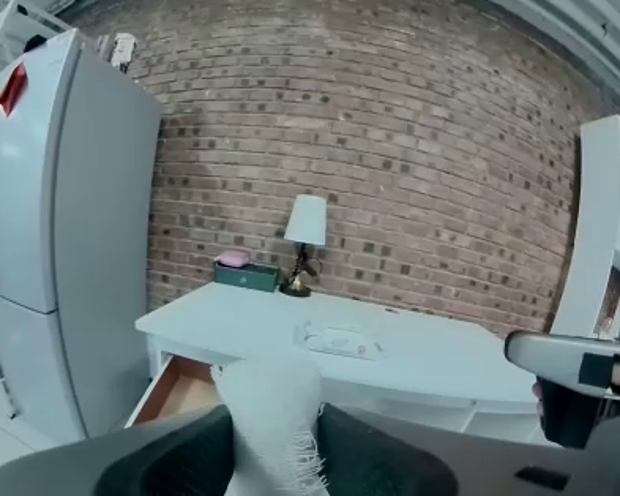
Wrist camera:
farther one between the surface at (477, 394) and the surface at (425, 234)	surface at (425, 234)
the surface at (415, 245) / the surface at (276, 281) distance (millimeters)	634
the surface at (346, 372) camera depth (millimeters)	445
closer: the surface at (100, 198) or the surface at (415, 245)	surface at (100, 198)
the surface at (276, 281) depth estimate (millimeters)	952
camera depth of the surface at (67, 436) (millimeters)	450
range the surface at (425, 234) to the surface at (67, 436) (millimeters)	1759
